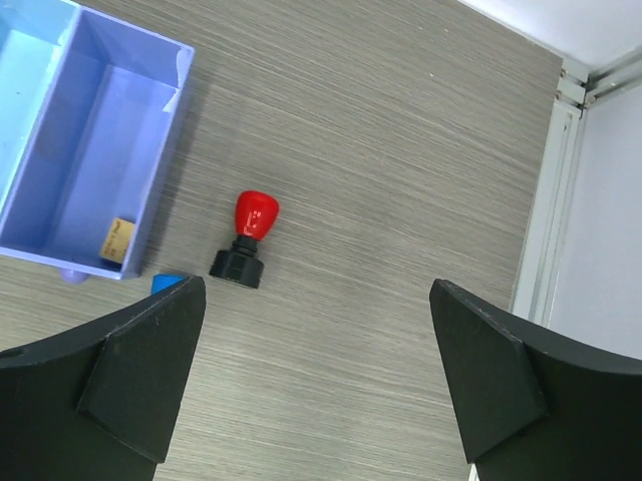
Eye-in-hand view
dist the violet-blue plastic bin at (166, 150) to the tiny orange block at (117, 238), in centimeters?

roughly 8.0cm

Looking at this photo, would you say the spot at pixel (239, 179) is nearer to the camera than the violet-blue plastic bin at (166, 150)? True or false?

False

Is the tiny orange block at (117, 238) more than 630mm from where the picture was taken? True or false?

False

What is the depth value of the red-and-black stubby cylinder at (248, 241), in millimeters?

About 313mm from the camera.

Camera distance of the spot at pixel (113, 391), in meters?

The depth is 0.086m.

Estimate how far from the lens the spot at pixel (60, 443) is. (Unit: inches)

Around 2.7in.

